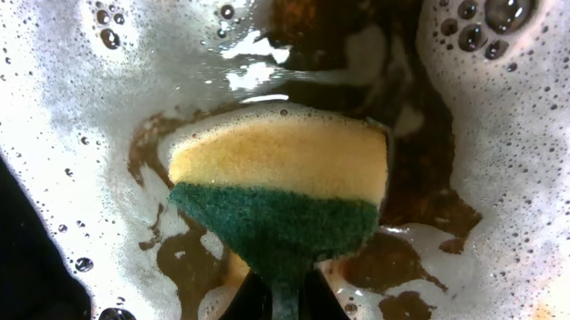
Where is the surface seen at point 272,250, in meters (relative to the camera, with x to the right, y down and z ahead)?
(-0.003, 0.023, 0.077)

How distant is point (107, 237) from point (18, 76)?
0.054 meters

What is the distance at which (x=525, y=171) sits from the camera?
0.248ft

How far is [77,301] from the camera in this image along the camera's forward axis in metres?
0.109

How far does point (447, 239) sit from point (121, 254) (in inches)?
4.11

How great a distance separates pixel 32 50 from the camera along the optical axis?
3.05 inches

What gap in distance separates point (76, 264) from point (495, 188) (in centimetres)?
13.5

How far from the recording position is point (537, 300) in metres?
0.086

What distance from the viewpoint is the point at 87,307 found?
0.364 feet

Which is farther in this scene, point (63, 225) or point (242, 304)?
point (63, 225)

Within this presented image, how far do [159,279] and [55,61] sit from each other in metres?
0.074

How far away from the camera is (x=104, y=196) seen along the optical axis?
0.311 ft

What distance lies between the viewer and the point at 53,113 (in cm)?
8.5

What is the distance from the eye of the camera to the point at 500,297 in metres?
0.088

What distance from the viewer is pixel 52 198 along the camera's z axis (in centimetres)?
9.7

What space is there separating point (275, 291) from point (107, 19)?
0.261 feet

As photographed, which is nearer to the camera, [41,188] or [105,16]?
[105,16]

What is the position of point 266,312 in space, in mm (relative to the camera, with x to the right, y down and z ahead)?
(-4, 35, 68)

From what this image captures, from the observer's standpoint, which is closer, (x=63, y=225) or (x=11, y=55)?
(x=11, y=55)

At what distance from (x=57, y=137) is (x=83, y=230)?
0.109 ft

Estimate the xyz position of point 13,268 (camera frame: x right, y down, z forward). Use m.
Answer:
(-0.088, 0.035, 0.096)
